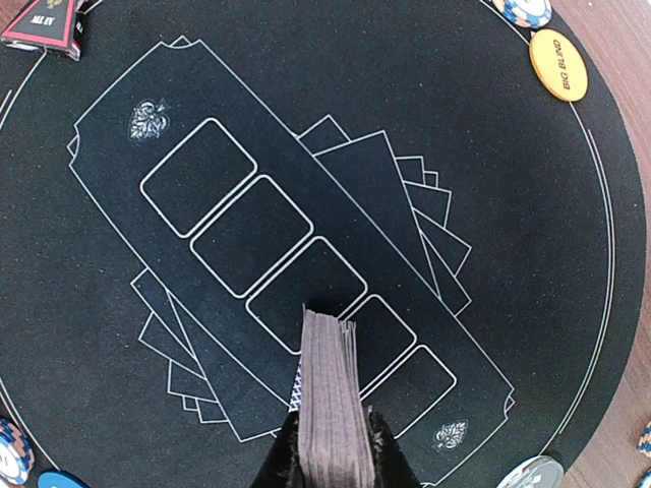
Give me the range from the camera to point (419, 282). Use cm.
Around 15.4 cm.

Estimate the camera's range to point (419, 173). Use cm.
It's about 15.2 cm away.

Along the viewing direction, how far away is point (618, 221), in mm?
That's 174 mm.

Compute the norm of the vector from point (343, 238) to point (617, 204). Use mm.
About 189 mm apart.

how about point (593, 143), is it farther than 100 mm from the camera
Yes

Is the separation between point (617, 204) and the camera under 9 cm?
No

